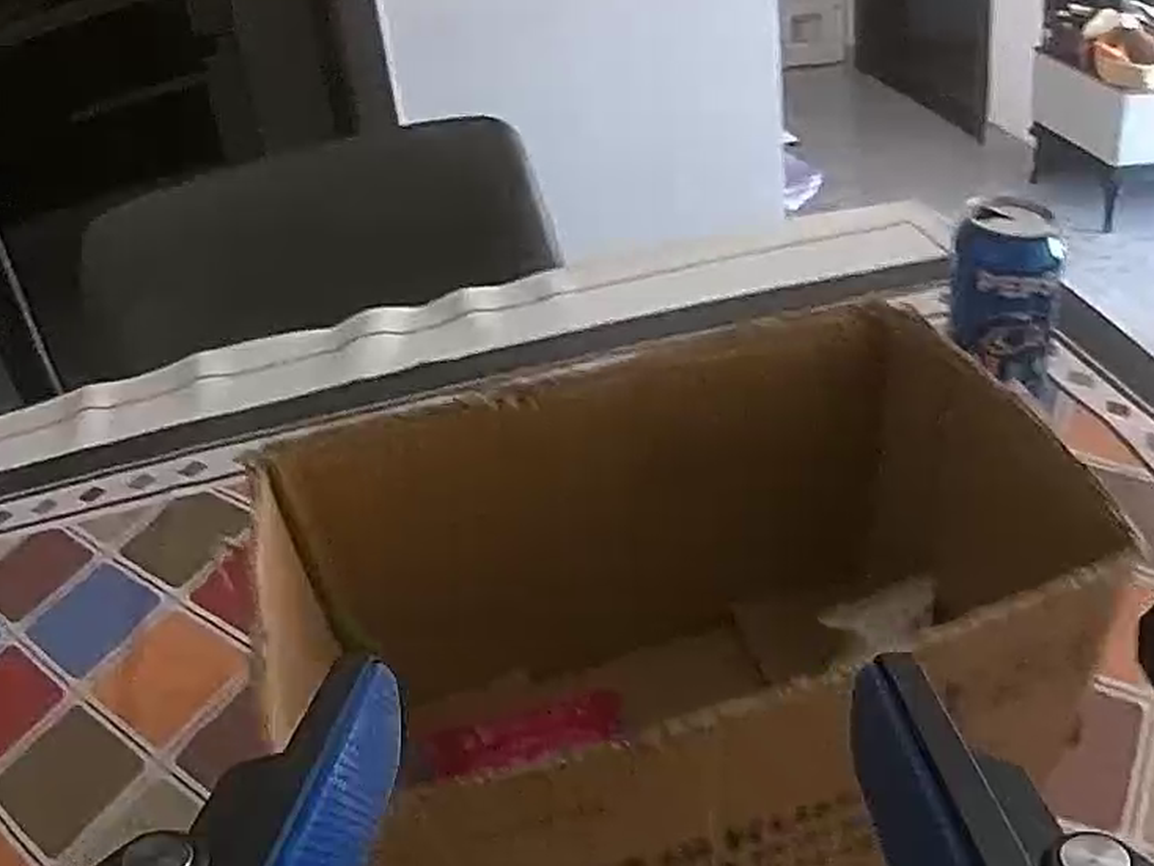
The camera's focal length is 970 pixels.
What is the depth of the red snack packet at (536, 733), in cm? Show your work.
True size ≈ 7.7 cm
Opposite edges: (431, 762), (621, 711)
Size in the image = sqrt((621 - 431)^2 + (762 - 711)^2) = 197 px
Distance from the camera = focal length * true size / size in the image = 970 * 7.7 / 197 = 37.9 cm
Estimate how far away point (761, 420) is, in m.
0.35
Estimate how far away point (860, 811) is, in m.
0.26
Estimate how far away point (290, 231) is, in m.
0.69
